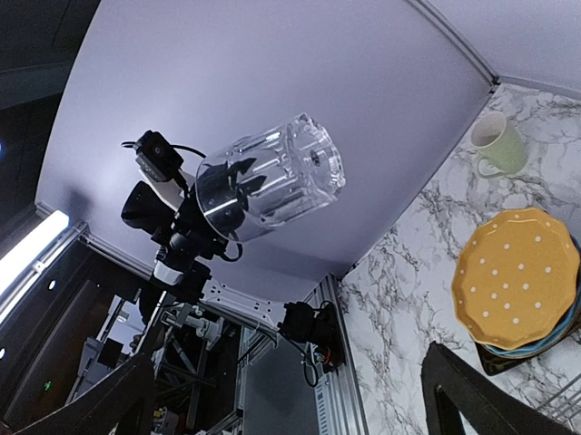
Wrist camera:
Q: how far is it point (174, 278) to point (454, 369)
(A) 618 mm (B) 945 mm
A: (A) 618 mm
Q: Between point (64, 346) and point (429, 323), which is further from where the shot was taken?
(A) point (64, 346) (B) point (429, 323)
A: (A) point (64, 346)
Q: Range to point (280, 70)?
(A) 659 mm (B) 379 mm
A: (A) 659 mm
Q: Point (415, 269) or point (116, 312): which one is nearer the camera?
(A) point (415, 269) (B) point (116, 312)
A: (A) point (415, 269)
